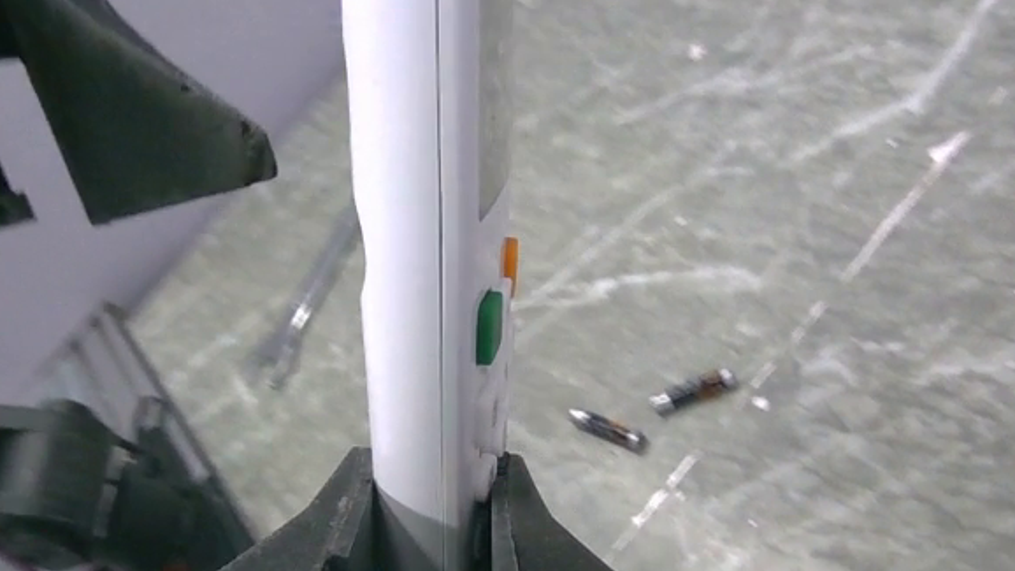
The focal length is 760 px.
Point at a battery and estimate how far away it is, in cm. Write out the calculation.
Position in the image: (596, 426)
Opposite edges: (569, 414), (647, 446)
Size in the image = sqrt((647 - 569)^2 + (446 - 414)^2) = 84 px
True size: about 4.6 cm
Distance from the camera = focal length * true size / size in the image = 760 * 4.6 / 84 = 41.6 cm
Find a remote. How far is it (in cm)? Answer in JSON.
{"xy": [425, 4], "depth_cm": 8.6}
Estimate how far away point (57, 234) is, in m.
0.67
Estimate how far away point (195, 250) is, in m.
0.70
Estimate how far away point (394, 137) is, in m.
0.09
